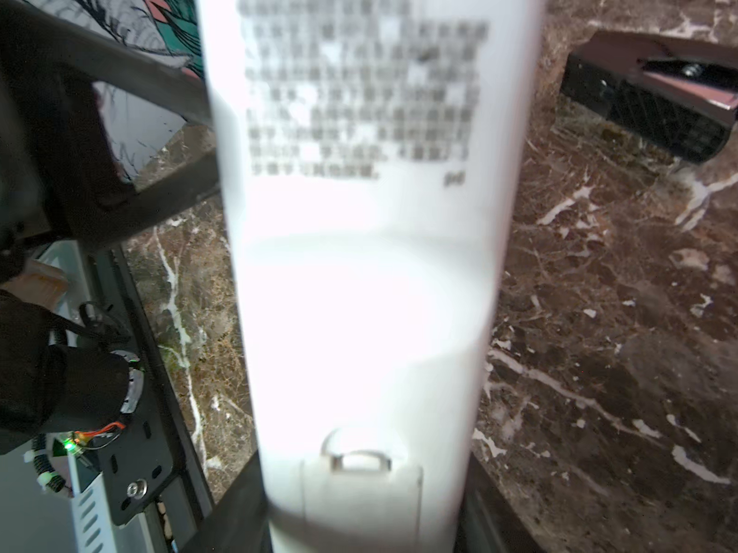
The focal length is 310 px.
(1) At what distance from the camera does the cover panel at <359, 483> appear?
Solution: 0.062 m
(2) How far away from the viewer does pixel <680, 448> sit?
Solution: 0.157 m
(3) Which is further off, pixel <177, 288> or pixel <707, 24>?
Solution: pixel <177, 288>
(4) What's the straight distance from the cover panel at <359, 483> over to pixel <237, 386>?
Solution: 0.222 m
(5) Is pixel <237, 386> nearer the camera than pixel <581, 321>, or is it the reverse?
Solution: pixel <581, 321>
